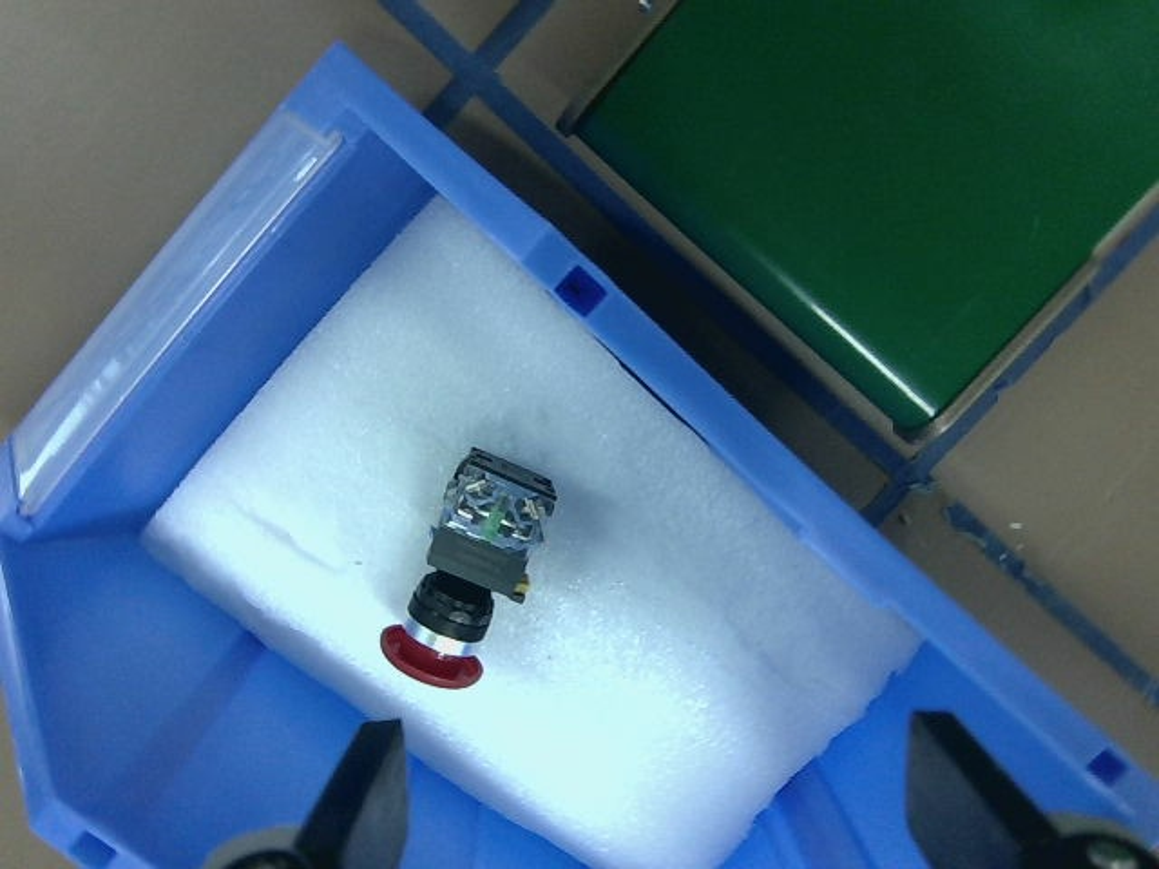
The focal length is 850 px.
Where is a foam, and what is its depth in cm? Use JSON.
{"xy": [685, 652], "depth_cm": 34.1}
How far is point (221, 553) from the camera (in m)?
0.328
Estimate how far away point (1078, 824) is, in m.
0.107
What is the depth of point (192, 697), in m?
0.288
